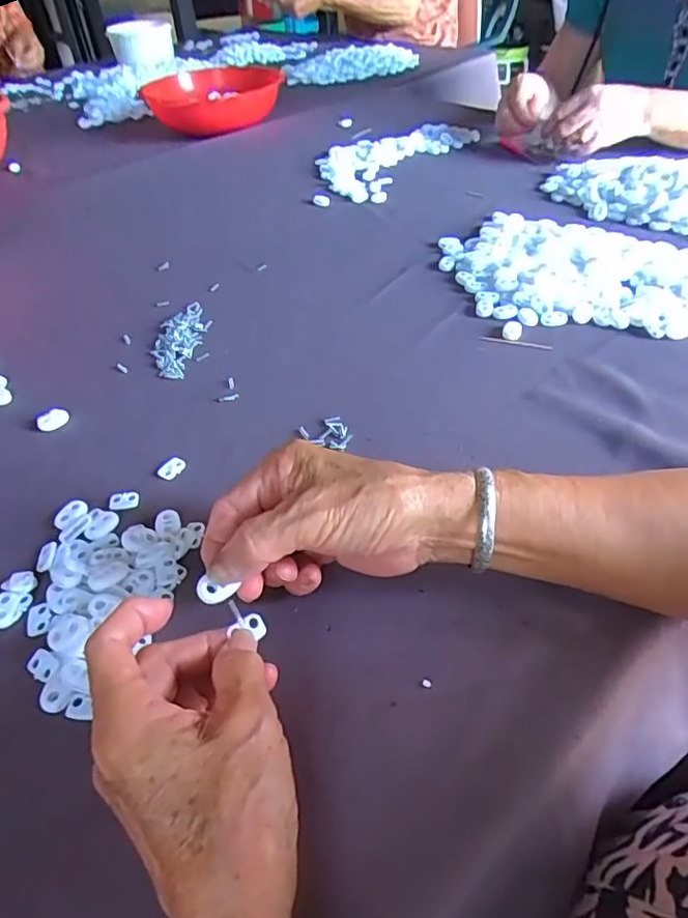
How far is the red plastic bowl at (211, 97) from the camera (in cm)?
100.4
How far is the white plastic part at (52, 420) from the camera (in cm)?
45.0
